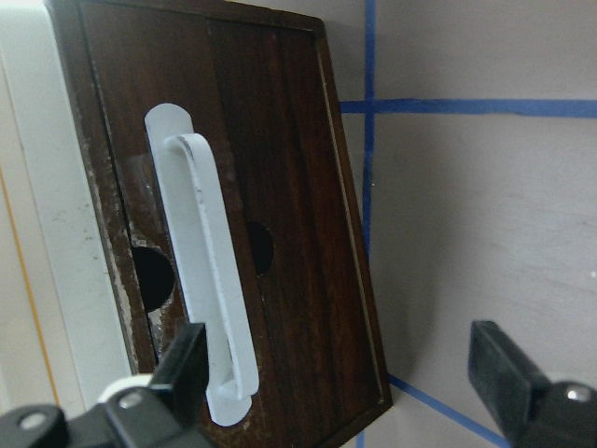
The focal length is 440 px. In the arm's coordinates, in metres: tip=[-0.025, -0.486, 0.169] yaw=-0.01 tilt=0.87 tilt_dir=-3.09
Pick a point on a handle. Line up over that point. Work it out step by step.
Handle: at (183, 158)
Spot straight below the gripper: (552, 235)
Error right in the image ≈ -0.141 m
Error up in the image ≈ 0.051 m
Image right, in the arm's axes = (cos(yaw), sin(yaw)) = (cos(-0.01), sin(-0.01)) = (1.000, -0.010)
Image up, in the arm's axes = (-sin(yaw), cos(yaw)) = (0.010, 1.000)
Move = error right · image right + error up · image up = -0.141 · (1.000, -0.010) + 0.051 · (0.010, 1.000) = (-0.140, 0.052) m
New position = tip + move = (-0.025, -0.486) + (-0.140, 0.052) = (-0.165, -0.434) m
Distance to move = √((-0.140)² + 0.052²) = 0.149 m
Lined up before the move (within 0.02 m)? 0.149 ≥ 0.02, so no
